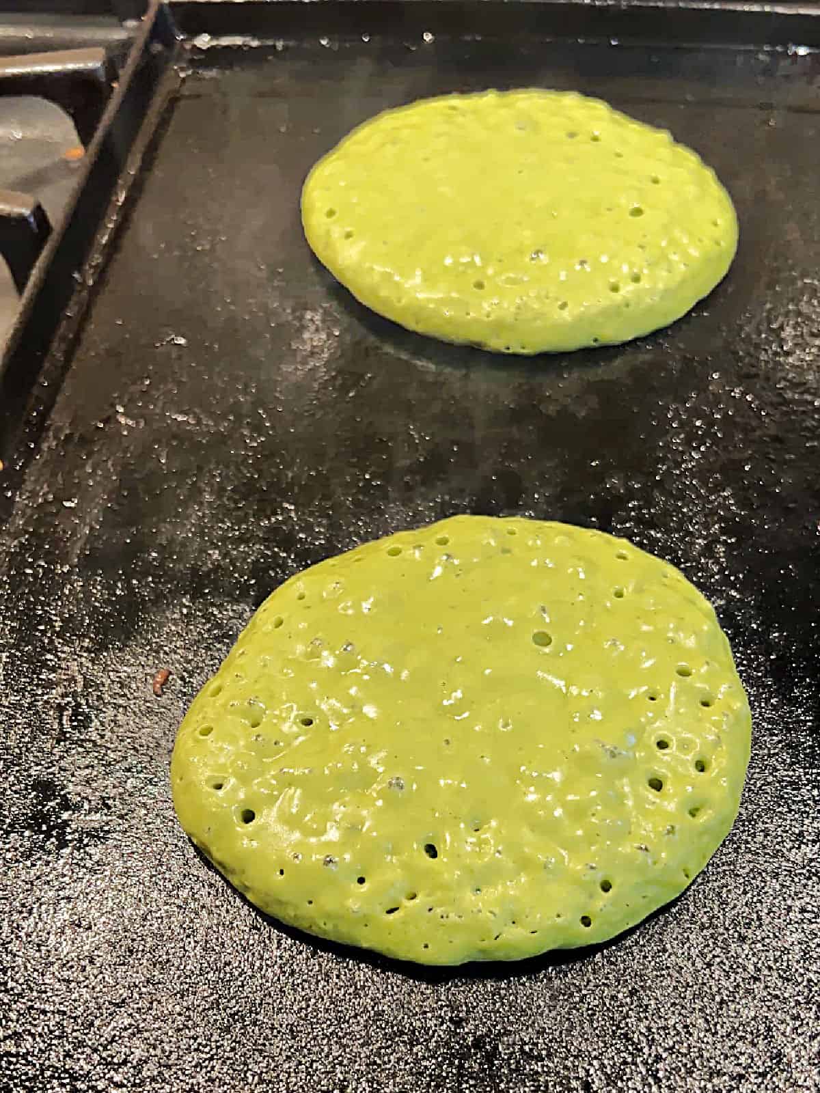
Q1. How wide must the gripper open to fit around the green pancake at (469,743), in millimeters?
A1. 122 mm

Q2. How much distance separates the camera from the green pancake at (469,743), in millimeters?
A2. 323 mm

